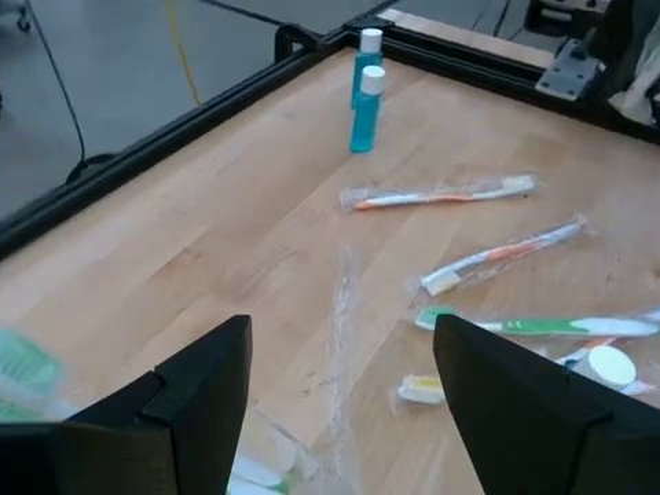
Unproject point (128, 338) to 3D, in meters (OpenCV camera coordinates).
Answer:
(-0.153, 0.070, 0.328)

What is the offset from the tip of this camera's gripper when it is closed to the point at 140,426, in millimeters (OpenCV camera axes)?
(-27, 3, -55)

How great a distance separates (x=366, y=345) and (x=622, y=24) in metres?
0.279

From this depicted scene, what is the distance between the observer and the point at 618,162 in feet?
1.723

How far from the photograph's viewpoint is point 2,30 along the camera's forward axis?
2721 millimetres

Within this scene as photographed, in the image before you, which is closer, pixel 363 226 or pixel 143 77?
pixel 363 226

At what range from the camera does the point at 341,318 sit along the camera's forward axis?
35.3 centimetres

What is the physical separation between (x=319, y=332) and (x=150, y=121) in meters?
2.085

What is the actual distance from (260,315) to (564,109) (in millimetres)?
483

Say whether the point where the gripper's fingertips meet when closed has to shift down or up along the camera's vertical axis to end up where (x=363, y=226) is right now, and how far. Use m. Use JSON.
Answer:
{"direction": "up", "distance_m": 0.040}

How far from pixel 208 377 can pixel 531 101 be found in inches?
25.06

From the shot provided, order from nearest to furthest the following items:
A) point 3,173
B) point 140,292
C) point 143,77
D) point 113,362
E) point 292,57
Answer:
point 113,362, point 140,292, point 292,57, point 3,173, point 143,77

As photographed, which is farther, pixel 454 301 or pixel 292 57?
pixel 292 57

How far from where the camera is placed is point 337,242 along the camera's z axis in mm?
408

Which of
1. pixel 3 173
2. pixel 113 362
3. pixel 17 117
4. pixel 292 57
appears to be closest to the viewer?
pixel 113 362

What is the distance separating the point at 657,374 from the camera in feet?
1.113

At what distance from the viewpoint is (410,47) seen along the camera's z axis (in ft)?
2.206

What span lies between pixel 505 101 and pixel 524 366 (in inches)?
23.79

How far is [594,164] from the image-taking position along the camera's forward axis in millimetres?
520

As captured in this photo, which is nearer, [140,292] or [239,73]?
[140,292]

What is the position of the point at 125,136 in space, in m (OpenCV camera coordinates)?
(-0.957, -0.518, 2.022)

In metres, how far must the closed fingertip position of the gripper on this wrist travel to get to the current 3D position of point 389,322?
0.250

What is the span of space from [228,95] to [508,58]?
0.401 metres

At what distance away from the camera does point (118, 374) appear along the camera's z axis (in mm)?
307

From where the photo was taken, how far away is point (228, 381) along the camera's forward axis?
0.271ft

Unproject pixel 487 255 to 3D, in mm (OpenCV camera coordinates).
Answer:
(140, 7, 409)

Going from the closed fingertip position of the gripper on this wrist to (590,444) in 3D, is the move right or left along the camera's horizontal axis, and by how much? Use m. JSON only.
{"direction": "right", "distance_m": 0.030}
